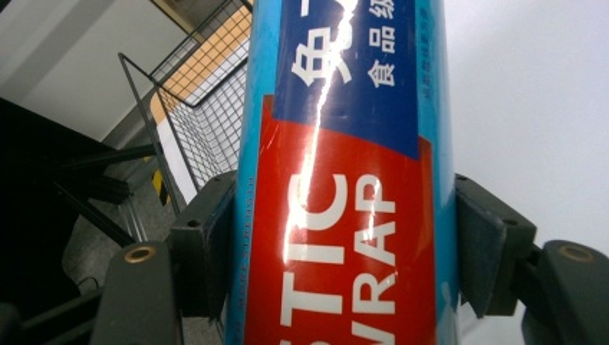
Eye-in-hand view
Please report the distance between the lens and point [132, 117]. I need it in cm. -> About 144.2 cm.
Tell me if point [356, 269] is beyond 3 cm from the camera. -> Yes.
Is point [374, 141] nearer to the camera than point [141, 157], or the other way round? -> Point [374, 141].
How much distance separates the camera from point [187, 260] in cm? -> About 7.0 cm.
How far from the camera would you say point [537, 324] is in cm? -> About 6.5 cm.
Estimate the camera's range to point [437, 15]. I need it in cm. -> About 8.2 cm.
